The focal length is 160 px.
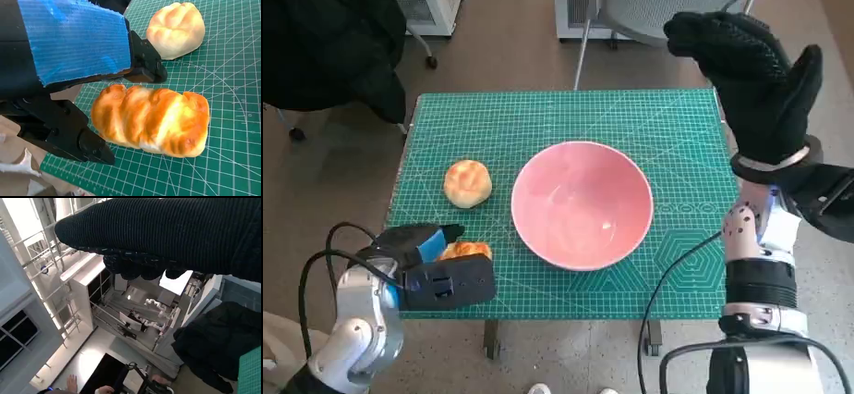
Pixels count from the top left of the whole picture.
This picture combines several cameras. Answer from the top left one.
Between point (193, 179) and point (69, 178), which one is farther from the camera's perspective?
point (69, 178)

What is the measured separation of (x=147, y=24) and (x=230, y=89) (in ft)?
0.626

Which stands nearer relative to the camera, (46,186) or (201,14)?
(201,14)

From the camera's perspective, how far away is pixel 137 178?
14.7 cm

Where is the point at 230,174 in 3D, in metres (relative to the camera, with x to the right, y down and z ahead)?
(0.080, 0.059, 0.125)

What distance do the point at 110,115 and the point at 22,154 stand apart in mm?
572

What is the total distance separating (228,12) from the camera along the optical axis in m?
0.232

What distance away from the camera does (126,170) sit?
0.155 m

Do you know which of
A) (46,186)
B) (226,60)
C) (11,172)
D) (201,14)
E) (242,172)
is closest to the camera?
(242,172)

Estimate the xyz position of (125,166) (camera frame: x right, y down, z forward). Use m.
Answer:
(-0.005, 0.067, 0.158)

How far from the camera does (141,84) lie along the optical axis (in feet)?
0.694

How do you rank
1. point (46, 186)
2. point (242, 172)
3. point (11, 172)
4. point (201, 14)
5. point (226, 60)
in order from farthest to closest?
point (46, 186), point (11, 172), point (201, 14), point (226, 60), point (242, 172)

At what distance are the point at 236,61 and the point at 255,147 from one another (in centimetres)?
9.9

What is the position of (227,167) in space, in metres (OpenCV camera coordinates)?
(0.079, 0.055, 0.128)

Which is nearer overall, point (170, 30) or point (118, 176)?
point (118, 176)

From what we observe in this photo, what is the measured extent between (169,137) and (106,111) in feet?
0.202

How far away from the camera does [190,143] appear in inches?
4.61

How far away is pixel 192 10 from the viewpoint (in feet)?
0.634

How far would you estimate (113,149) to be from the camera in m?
0.172

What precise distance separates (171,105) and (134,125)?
35 millimetres

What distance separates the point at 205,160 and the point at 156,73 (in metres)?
0.085

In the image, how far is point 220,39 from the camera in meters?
0.207

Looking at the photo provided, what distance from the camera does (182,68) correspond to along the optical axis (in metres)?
0.202
